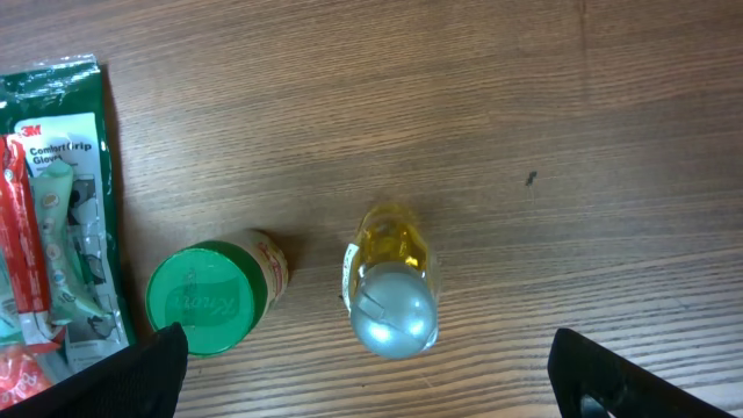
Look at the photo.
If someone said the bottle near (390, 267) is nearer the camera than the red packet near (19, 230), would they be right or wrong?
right
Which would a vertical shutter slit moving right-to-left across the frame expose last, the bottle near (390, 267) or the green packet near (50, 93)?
the green packet
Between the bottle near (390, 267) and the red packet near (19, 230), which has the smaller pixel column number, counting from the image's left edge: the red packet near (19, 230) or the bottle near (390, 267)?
the red packet
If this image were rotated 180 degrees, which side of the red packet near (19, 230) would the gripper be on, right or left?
left
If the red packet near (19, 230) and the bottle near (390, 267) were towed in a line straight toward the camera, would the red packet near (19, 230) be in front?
no
